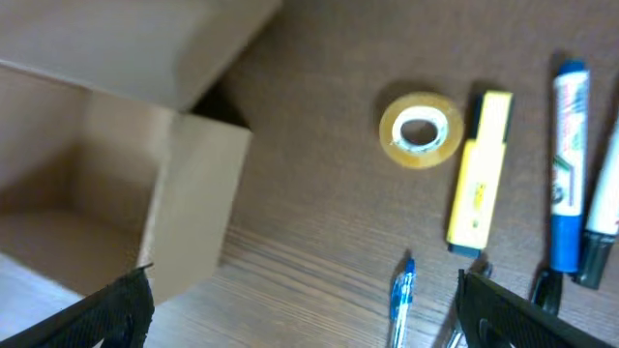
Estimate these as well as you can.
Sweeping your eyes left to right across the picture, which one do you see second, the blue marker @ (x=569, y=165) or the yellow tape roll @ (x=421, y=130)? Return JSON.
Answer: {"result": "the blue marker"}
If this photo were turned upside down, would the blue pen @ (x=398, y=308) show up to the left or right of the blue marker @ (x=569, y=165)? Return JSON.
Answer: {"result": "right"}
I want a half-size crop that excludes the yellow tape roll @ (x=421, y=130). Which half do I discard, left or right? Return JSON.
Answer: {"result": "right"}
